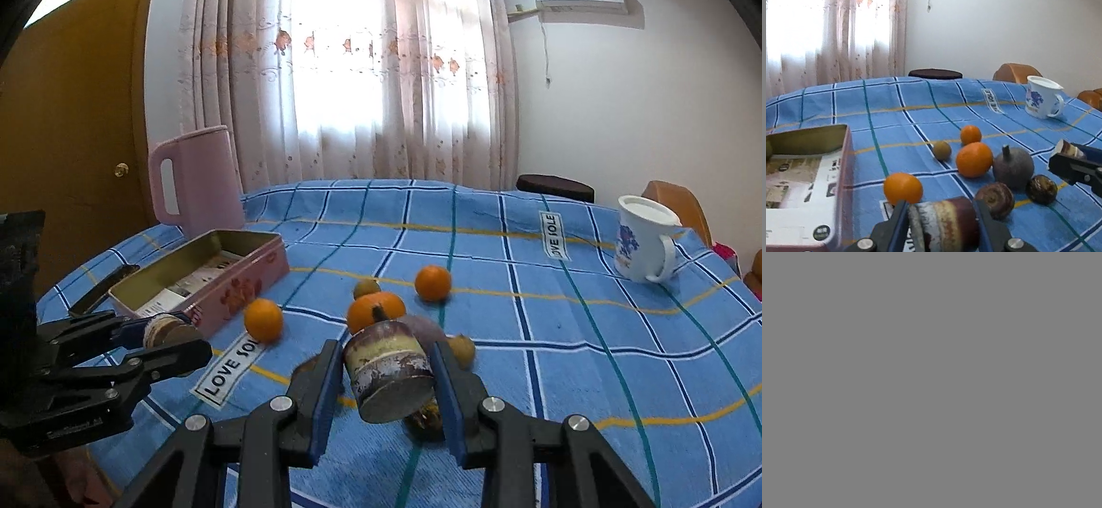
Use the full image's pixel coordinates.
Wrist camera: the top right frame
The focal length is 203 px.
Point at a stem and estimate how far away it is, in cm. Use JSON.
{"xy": [1006, 151], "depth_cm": 21.4}
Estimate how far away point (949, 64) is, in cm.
244.7
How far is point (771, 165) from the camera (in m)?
0.224
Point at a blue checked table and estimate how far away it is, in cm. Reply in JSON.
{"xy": [879, 112], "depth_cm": 41.7}
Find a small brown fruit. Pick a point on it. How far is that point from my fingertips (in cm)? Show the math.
Where the fingertips would meet: pixel (940, 207), depth ≈ 13.1 cm
Small brown fruit: pixel (941, 150), depth ≈ 27.4 cm
Forward = object depth − fingertip depth = 27.4 − 13.1 = 14.3 cm
Right of the fingertips ≈ 0.2 cm
Down from the fingertips ≈ -3.9 cm
Straight-line distance = √(forward² + right² + down²) = √(14.3² + 0.2² + (-3.9)²) = 14.8 cm
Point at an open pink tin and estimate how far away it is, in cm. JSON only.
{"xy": [780, 189], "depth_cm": 19.3}
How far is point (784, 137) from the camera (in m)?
0.233
